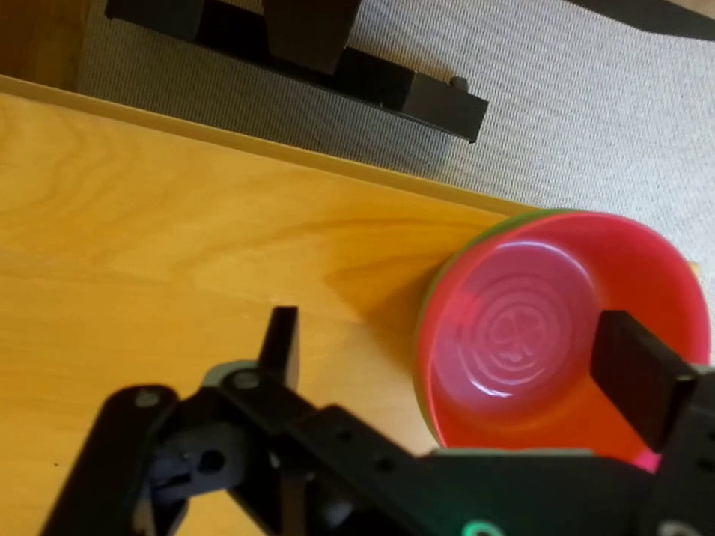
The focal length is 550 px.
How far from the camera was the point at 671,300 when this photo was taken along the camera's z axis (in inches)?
8.94

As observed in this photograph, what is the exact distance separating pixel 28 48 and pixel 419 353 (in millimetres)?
965

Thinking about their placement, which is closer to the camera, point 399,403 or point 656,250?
point 656,250

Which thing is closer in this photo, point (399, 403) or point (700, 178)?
point (399, 403)

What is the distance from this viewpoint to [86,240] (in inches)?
9.39

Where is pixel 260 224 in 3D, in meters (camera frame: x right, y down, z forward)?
(-0.044, -0.019, 0.247)

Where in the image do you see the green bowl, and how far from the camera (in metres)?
(518,221), 0.211 metres

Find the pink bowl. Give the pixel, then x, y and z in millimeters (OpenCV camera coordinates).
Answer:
(518,336), at (74, 32, 257)

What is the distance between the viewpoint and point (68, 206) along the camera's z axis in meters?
0.236

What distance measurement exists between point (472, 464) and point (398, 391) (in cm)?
17.4

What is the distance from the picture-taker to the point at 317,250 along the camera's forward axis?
0.825 ft

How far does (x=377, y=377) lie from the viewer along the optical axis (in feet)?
0.862

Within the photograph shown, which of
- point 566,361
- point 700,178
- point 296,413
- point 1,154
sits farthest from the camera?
point 700,178

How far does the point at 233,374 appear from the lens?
0.114 metres

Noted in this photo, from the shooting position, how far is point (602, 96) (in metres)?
1.042

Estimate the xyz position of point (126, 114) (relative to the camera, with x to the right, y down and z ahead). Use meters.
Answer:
(-0.106, -0.071, 0.250)

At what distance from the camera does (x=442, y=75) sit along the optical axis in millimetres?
995

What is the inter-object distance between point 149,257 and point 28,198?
0.056m

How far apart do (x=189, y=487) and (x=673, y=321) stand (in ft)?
0.667
